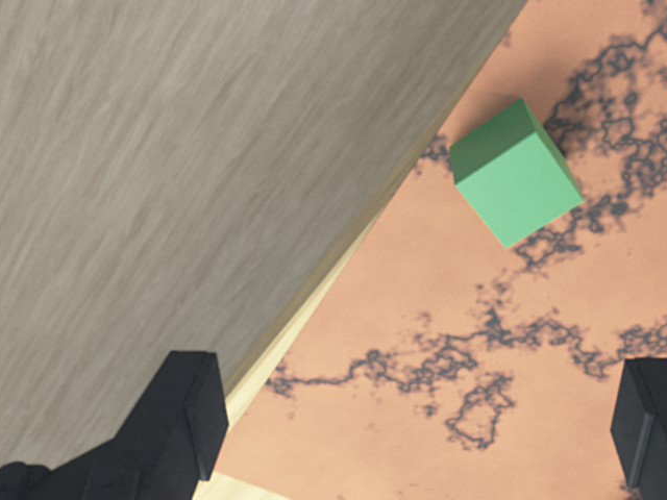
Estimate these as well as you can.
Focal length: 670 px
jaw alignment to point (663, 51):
91 millimetres right, 33 millimetres up
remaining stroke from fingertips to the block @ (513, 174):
118 millimetres
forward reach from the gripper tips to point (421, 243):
154 millimetres
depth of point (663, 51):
254 millimetres
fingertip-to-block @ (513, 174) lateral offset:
33 millimetres right
